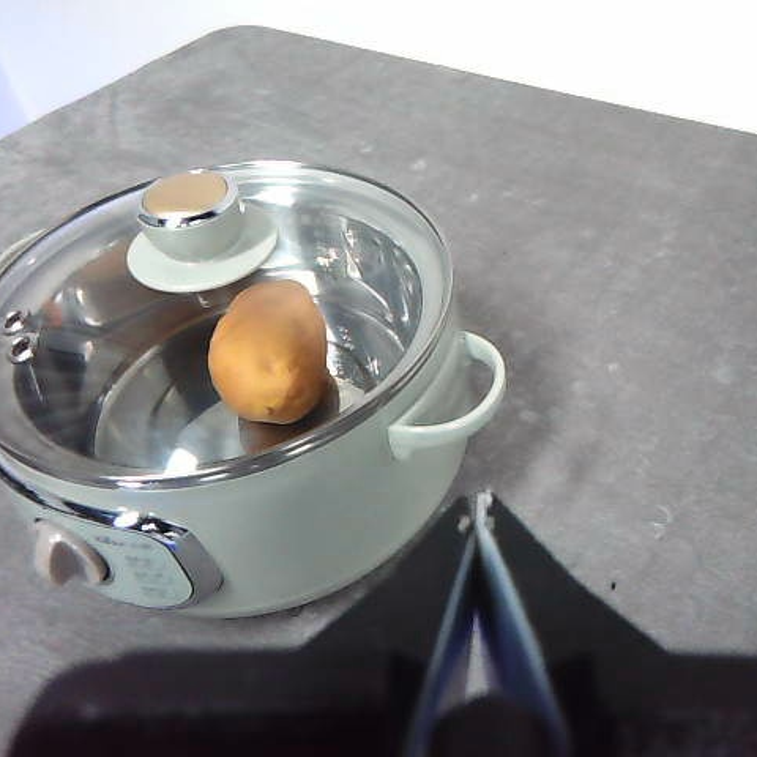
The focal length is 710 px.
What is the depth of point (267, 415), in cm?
38.8
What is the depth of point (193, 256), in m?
0.32
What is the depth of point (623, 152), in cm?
70.3
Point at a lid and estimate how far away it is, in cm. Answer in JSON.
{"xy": [341, 237], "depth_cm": 43.6}
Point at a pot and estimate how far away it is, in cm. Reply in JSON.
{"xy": [278, 522], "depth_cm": 31.5}
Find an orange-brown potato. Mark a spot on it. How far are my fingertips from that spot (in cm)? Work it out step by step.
Where the fingertips would meet: pixel (477, 513), depth ≈ 13.4 cm
Orange-brown potato: pixel (272, 352), depth ≈ 38.2 cm
Forward = object depth - fingertip depth = 38.2 - 13.4 = 24.8 cm
Right of the fingertips ≈ -11.0 cm
Down from the fingertips ≈ -3.9 cm
Distance = sqrt(forward^2 + right^2 + down^2) = sqrt(24.8^2 + (-11.0)^2 + (-3.9)^2) = 27.4 cm
